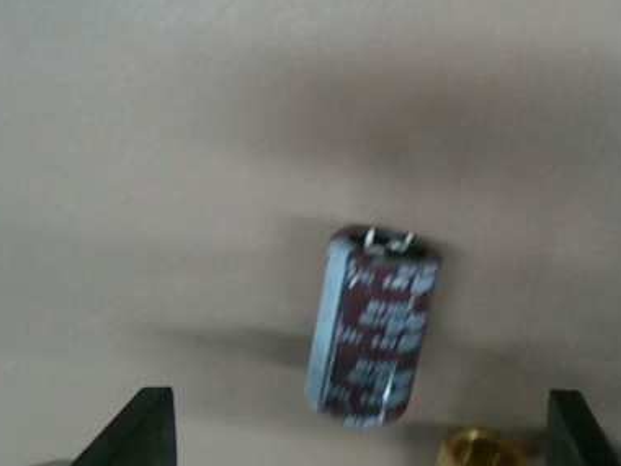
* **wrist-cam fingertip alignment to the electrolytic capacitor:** right by 0.2 in / up by 1.1 in
